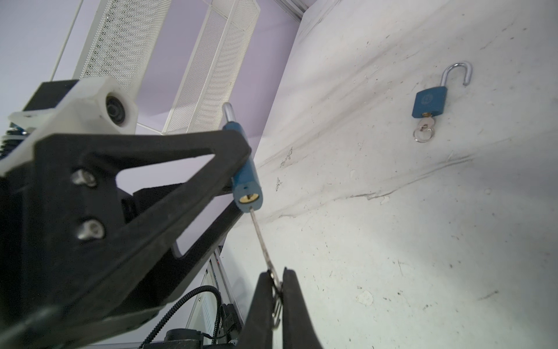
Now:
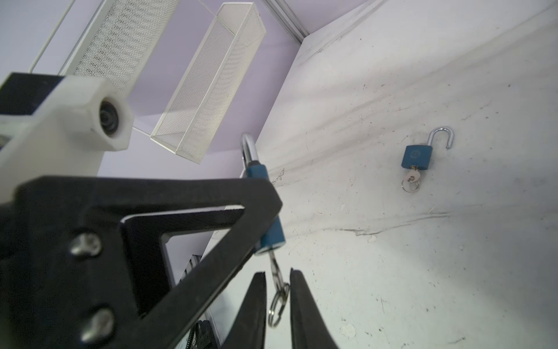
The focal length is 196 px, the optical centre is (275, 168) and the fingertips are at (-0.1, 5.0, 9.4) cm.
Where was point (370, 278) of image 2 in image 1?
[385, 241]
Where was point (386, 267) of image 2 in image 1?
[402, 227]
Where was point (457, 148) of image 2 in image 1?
[476, 82]
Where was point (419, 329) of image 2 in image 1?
[443, 288]
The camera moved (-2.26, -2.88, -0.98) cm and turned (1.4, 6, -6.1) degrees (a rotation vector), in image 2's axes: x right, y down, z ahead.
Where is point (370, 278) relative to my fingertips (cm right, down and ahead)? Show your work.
Same point in image 1: (385, 241)
Lens distortion: small, but non-square pixels can throw off triangulation
Depth ≈ 21.3 cm
Right of the camera ≈ 10.3 cm
Down from the camera ≈ 11.1 cm
Offset = (right, down, depth) - fingertips = (10.3, 11.1, 21.3) - (-0.1, 5.0, 9.4) = (10.4, 6.1, 11.9) cm
Would the fingertips close on that exact spot? no
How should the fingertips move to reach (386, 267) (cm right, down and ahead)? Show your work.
Same point in image 1: (402, 227)
Lens distortion: small, but non-square pixels can throw off triangulation
Depth ≈ 20.6 cm
Right of the camera ≈ 11.7 cm
Down from the camera ≈ 9.7 cm
Offset = (right, down, depth) - fingertips = (11.7, 9.7, 20.6) - (-0.1, 5.0, 9.4) = (11.8, 4.7, 11.2) cm
Would the fingertips close on that exact spot? no
